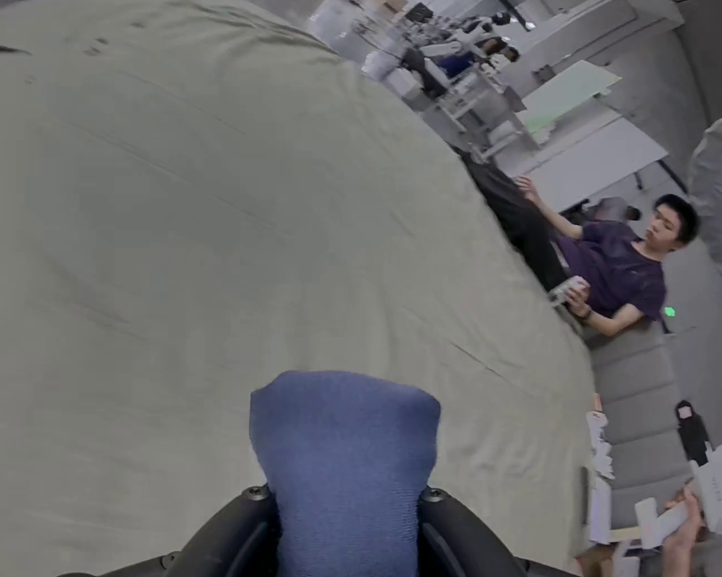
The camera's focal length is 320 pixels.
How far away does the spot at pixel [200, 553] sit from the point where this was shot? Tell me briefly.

5.0 cm or so.

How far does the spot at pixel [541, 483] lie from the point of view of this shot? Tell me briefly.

Roughly 46.0 cm from the viewpoint.

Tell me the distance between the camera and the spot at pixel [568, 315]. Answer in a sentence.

The camera is 108.5 cm from the spot at pixel [568, 315].

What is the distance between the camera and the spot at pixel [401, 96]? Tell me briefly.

Close to 270.7 cm.

